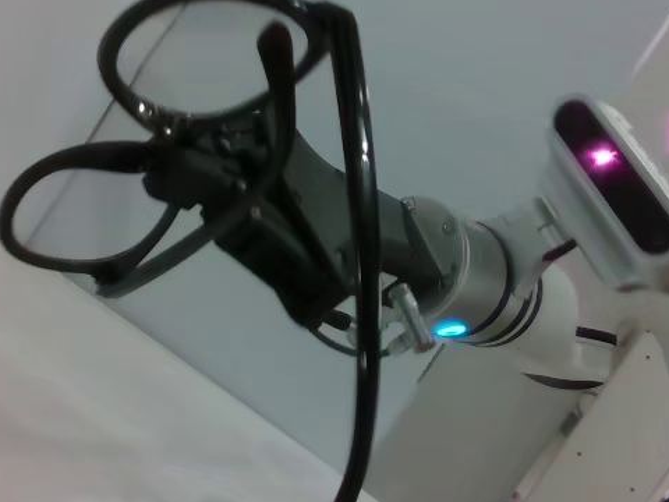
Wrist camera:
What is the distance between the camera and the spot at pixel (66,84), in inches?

Approx. 27.7 in.

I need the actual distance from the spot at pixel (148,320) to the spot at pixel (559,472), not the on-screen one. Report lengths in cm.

Approx. 118.6 cm.

